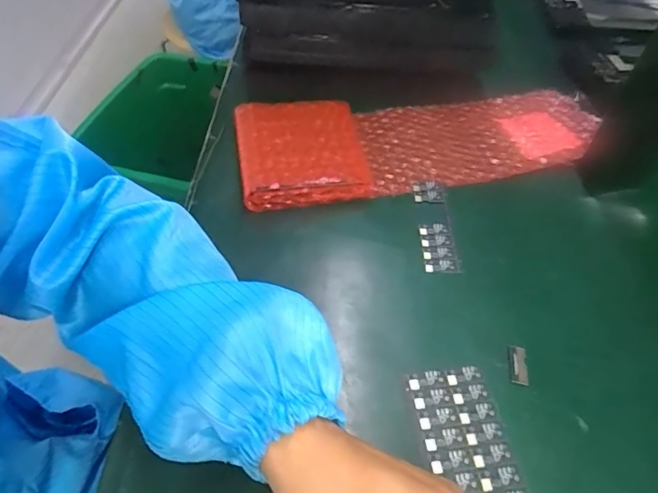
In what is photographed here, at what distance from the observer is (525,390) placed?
300mm

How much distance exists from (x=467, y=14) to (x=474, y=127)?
10.6 cm

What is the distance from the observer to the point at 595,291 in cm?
34.8

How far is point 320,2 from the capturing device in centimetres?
42.1

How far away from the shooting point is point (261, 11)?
0.43m

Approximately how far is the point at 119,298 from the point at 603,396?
31.5 centimetres

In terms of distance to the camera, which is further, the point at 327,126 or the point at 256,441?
the point at 327,126

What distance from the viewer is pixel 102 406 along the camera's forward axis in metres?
0.44

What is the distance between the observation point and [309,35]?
0.44 meters

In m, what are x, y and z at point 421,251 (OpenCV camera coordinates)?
(0.073, 0.003, 0.367)

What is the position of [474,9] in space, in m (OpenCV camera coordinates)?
(0.135, -0.220, 0.421)

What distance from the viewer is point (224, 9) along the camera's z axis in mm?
1039

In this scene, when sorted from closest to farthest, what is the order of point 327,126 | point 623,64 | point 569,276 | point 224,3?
1. point 569,276
2. point 327,126
3. point 623,64
4. point 224,3

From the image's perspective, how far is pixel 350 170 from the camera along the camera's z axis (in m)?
0.39

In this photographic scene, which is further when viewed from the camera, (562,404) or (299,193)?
(299,193)

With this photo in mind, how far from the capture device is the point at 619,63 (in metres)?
0.51

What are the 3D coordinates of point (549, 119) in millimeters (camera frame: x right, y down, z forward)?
(224, -130, 469)

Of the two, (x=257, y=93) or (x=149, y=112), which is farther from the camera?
(x=149, y=112)

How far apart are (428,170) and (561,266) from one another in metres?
0.14

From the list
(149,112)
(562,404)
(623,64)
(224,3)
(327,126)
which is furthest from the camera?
(224,3)

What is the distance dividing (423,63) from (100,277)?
14.08 inches

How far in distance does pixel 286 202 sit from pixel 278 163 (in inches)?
1.34

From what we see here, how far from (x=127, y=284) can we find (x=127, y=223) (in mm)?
38
